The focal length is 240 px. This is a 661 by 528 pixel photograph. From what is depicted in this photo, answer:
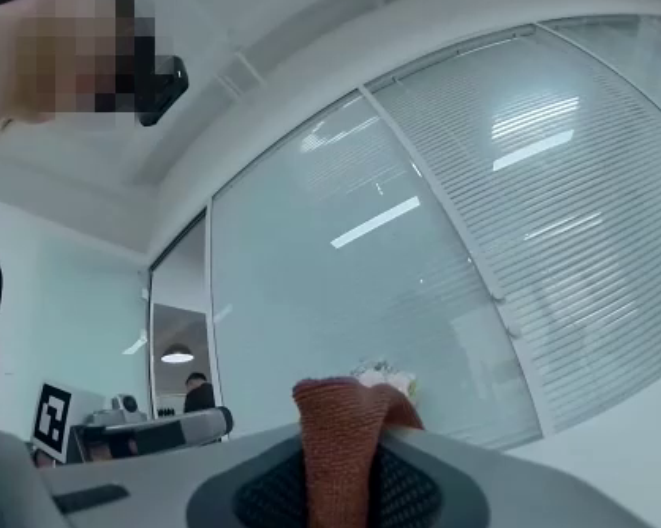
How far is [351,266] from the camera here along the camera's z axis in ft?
2.62

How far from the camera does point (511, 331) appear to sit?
19.11 inches

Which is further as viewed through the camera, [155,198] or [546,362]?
[155,198]

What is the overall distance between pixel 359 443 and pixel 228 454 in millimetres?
45

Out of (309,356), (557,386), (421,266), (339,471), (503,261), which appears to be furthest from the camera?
(309,356)

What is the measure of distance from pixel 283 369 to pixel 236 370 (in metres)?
0.27

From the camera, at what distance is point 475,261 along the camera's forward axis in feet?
1.96

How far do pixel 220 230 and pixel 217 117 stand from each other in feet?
4.96

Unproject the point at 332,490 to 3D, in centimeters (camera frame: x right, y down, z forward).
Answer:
(0.0, 7.8, 6.0)

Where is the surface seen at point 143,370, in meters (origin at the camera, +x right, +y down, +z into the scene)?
(-1.345, 0.704, 1.347)

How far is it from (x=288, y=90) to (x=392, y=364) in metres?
1.84

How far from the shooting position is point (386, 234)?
0.77 meters

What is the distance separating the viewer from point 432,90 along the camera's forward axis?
2.972 feet

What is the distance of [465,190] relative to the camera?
68.1cm

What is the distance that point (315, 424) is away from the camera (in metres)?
0.07

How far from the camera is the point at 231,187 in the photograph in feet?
4.65

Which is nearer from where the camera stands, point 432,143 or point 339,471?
point 339,471

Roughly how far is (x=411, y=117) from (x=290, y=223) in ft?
2.22

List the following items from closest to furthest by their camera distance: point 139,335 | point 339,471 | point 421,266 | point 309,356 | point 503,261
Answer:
point 339,471 < point 503,261 < point 421,266 < point 309,356 < point 139,335

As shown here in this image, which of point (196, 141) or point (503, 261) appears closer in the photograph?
point (503, 261)

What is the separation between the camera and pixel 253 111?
1680 millimetres

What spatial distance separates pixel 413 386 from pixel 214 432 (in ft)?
1.60

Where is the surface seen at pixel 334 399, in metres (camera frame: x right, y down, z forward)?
(0.001, 0.044, 0.070)
